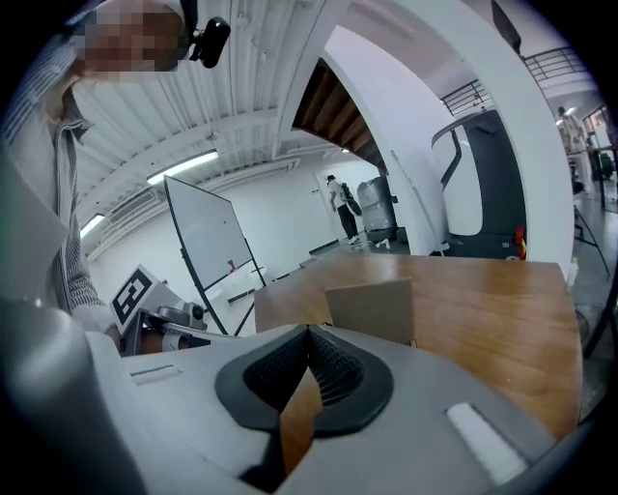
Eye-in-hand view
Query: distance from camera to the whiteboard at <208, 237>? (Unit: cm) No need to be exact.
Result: About 109 centimeters from the camera.
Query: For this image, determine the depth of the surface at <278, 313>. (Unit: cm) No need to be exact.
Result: Around 45 centimeters.
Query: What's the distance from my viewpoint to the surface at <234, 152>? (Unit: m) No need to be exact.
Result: I'd say 2.22 meters.
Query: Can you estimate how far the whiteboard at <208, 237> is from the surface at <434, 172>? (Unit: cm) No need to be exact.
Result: Just about 214 centimeters.
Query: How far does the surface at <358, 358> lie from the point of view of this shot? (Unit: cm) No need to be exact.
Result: 6 centimeters.
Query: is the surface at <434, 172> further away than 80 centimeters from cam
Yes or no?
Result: yes
